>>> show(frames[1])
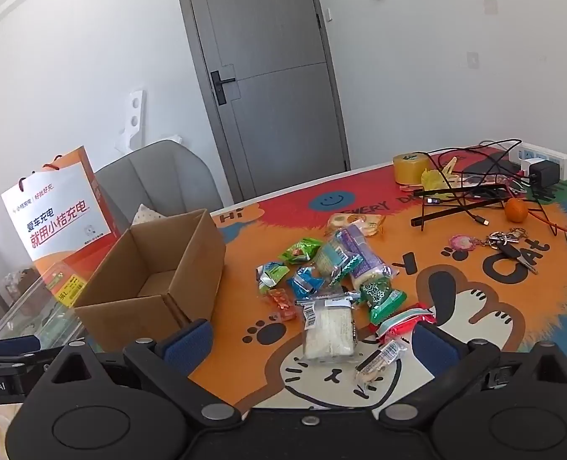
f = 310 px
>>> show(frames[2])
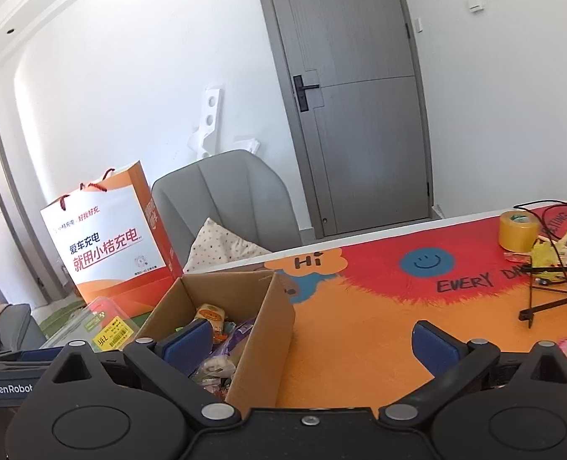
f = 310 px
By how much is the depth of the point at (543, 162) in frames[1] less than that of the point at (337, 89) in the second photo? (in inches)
51.6 inches.
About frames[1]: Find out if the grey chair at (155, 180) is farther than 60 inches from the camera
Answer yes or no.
No.
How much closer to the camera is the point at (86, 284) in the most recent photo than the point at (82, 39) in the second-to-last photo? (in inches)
37.8 inches.
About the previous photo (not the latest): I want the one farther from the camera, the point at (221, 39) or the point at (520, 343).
The point at (221, 39).
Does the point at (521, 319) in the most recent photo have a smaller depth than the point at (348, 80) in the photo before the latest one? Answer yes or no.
Yes.
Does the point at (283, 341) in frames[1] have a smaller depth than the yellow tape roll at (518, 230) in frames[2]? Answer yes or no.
Yes.
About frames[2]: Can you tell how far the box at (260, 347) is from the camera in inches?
11.7 inches.
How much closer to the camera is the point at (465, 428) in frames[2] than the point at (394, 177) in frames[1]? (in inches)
24.2 inches.
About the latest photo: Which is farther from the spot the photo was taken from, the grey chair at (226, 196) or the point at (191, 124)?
The point at (191, 124).
